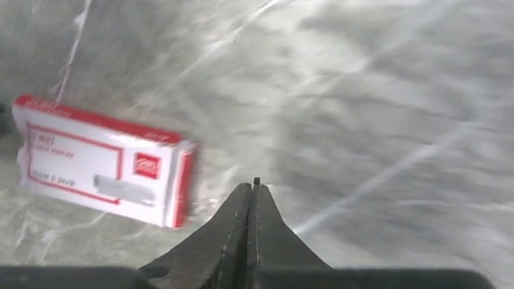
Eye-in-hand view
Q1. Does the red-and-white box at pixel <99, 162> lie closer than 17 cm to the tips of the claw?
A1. Yep.

